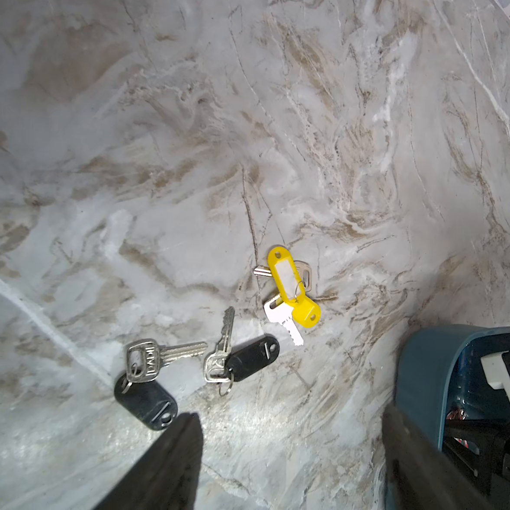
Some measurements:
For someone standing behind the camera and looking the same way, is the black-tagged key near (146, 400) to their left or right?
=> Left
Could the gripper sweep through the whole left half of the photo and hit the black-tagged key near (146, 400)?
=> Yes
